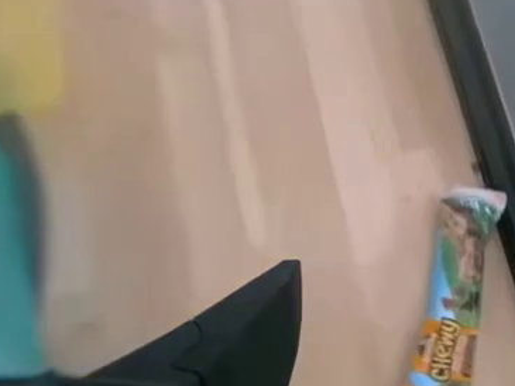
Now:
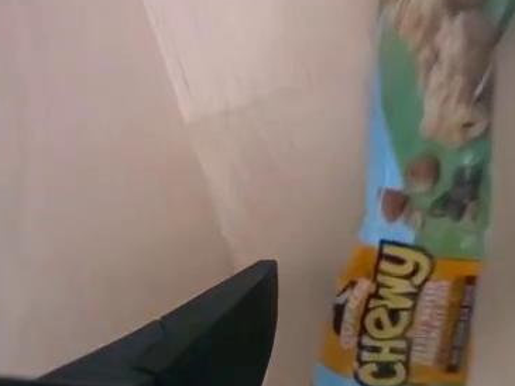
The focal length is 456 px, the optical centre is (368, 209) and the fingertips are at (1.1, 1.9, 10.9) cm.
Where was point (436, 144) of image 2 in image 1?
[463, 282]
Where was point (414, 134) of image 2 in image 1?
[455, 278]
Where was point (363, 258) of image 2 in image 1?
[433, 324]
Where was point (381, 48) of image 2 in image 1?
[441, 245]
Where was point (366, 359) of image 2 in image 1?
[434, 367]
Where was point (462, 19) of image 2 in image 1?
[472, 238]
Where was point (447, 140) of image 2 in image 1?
[467, 281]
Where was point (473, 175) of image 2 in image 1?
[477, 296]
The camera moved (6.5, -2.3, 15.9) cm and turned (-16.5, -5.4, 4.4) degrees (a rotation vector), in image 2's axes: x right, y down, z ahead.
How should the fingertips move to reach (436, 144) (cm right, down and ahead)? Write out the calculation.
Same point in image 1: (463, 282)
Lens distortion: small
With the camera's turn undone = (463, 282) rotated by (16.5, 5.4, -4.4) degrees = (509, 141)
Shift in x = 509 - 436 = 73 px
Pixels from centre = 509 - 368 = 141 px
Depth = (focal length * move right - pixels from centre * move ahead) / shift = (456 * 6.5 - 141 * 15.9) / 73 = (2964 - 2241.9) / 73 = 722.1 / 73 = 9.9 cm
Right of the camera = (x - centre x) * depth / focal length = (436 - 368) * 9.9 / 456 = 1.5 cm
Down from the camera = (y - centre y) * depth / focal length = (144 - 209) * 9.9 / 456 = -1.4 cm
From the fingertips = (right, down, depth) - fingertips = (1.5, -1.4, 9.9) - (1.1, 1.9, 10.9) = (0.4, -3.3, -1.0) cm
Between the fingers? no
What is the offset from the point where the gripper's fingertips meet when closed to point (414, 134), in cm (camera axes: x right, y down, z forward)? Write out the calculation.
Same point in image 1: (455, 278)
Lens distortion: small
With the camera's turn undone = (455, 278) rotated by (16.5, 5.4, -4.4) degrees = (501, 137)
Shift in x = 501 - 414 = 87 px
Pixels from centre = 501 - 368 = 133 px
Depth = (focal length * move right - pixels from centre * move ahead) / shift = (456 * 6.5 - 133 * 15.9) / 87 = (2964 - 2114.7) / 87 = 849.3 / 87 = 9.8 cm
Right of the camera = (x - centre x) * depth / focal length = (414 - 368) * 9.8 / 456 = 1.0 cm
Down from the camera = (y - centre y) * depth / focal length = (134 - 209) * 9.8 / 456 = -1.6 cm
From the fingertips = (right, down, depth) - fingertips = (1.0, -1.6, 9.8) - (1.1, 1.9, 10.9) = (-0.1, -3.5, -1.1) cm
Between the fingers? no
